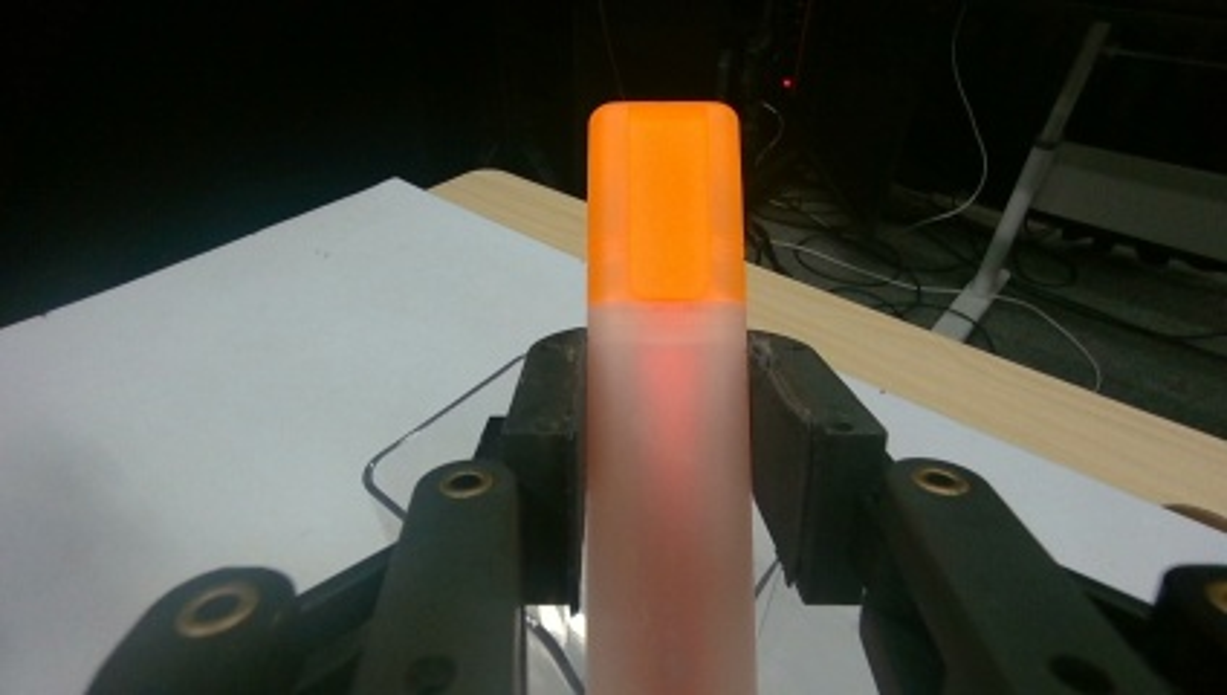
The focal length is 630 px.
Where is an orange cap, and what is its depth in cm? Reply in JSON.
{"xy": [667, 256], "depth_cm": 9.3}
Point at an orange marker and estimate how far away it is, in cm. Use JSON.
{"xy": [669, 563], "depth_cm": 8.8}
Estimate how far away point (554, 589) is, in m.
0.078
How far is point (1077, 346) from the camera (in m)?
1.365
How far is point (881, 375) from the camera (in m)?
0.358
